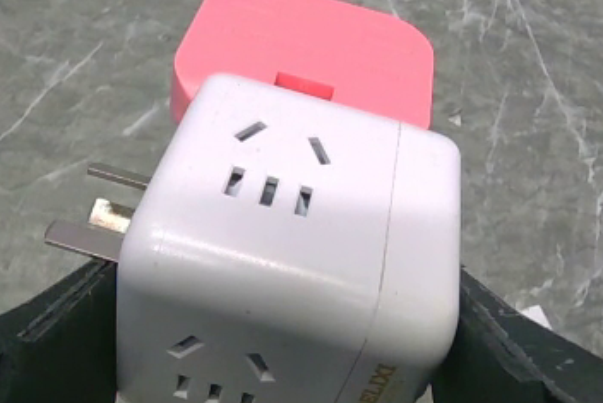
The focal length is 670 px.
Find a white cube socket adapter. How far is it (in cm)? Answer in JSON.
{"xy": [288, 278], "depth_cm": 10.7}
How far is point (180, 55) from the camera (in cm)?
16.4
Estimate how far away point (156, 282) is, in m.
0.11
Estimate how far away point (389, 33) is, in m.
0.18
